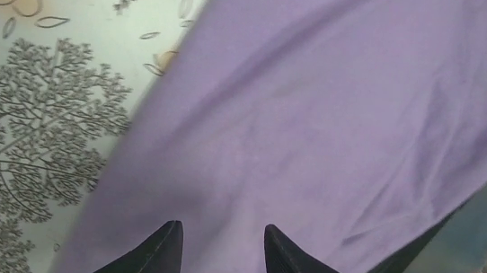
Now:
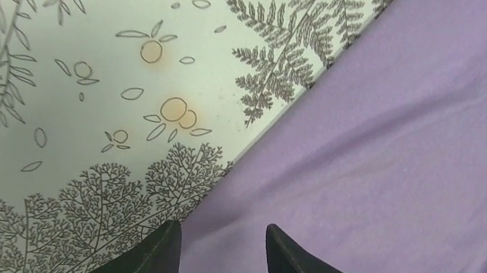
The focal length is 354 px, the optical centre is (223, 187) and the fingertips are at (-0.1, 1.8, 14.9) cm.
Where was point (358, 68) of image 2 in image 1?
out of view
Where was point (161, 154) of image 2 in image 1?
out of view
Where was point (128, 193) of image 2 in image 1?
out of view
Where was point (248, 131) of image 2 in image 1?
[124, 20]
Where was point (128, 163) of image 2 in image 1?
out of view
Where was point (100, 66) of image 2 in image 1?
out of view
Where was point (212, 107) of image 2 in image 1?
out of view
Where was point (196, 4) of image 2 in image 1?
out of view
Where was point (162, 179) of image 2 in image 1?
[9, 93]
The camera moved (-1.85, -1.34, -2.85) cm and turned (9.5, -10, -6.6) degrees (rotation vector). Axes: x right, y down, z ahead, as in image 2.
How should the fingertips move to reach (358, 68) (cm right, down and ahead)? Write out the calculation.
Match in image 1: out of view, so can't triangulate
Depth by eye: about 17.1 cm
Right of the camera = (x - centre x) * depth / focal length = (358 - 223) * 17.1 / 354 = 6.5 cm
Down from the camera = (y - centre y) * depth / focal length = (68 - 187) * 17.1 / 354 = -5.7 cm
From the fingertips = (right, down, depth) - fingertips = (6.5, -5.7, 17.1) - (-0.1, 1.8, 14.9) = (6.6, -7.5, 2.2) cm
Between the fingers? no
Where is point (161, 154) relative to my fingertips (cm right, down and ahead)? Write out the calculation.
Match in image 1: out of view, so can't triangulate
Depth by eye: about 15.2 cm
Right of the camera = (x - centre x) * depth / focal length = (161 - 223) * 15.2 / 354 = -2.7 cm
Down from the camera = (y - centre y) * depth / focal length = (154 - 187) * 15.2 / 354 = -1.4 cm
From the fingertips = (right, down, depth) - fingertips = (-2.7, -1.4, 15.2) - (-0.1, 1.8, 14.9) = (-2.6, -3.2, 0.3) cm
Between the fingers? no
